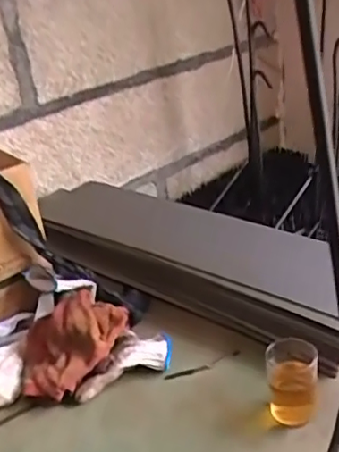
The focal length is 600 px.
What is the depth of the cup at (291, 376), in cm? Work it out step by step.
Edges: (291, 337), (291, 426)
True size ≈ 10.3 cm
Size in pixels = 426 − 337 = 89 px
Depth = focal length × true size ÷ size in pixels = 600 × 10.3 ÷ 89 = 69.4 cm
